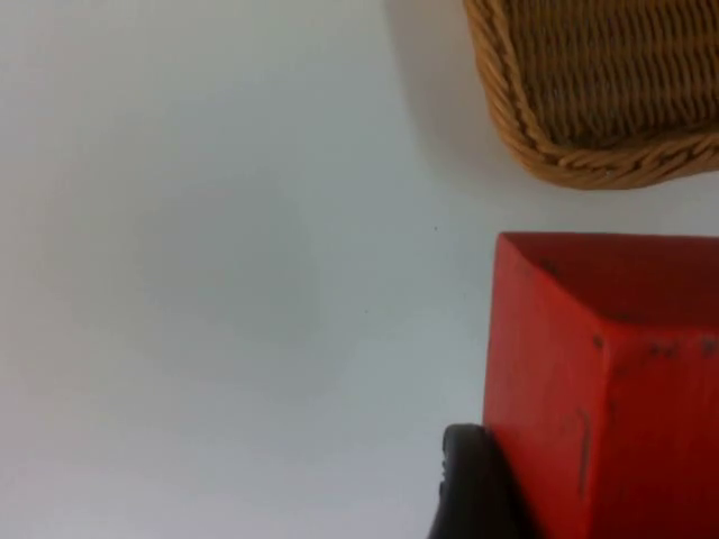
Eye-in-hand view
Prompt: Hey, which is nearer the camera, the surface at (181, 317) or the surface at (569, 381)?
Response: surface at (569, 381)

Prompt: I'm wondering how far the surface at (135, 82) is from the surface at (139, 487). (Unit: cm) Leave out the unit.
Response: 18.7

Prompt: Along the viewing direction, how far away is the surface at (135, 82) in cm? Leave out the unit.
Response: 33.1

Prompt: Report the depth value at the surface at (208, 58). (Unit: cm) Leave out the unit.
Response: 33.5

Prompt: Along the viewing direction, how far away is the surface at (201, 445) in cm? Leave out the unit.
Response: 30.5

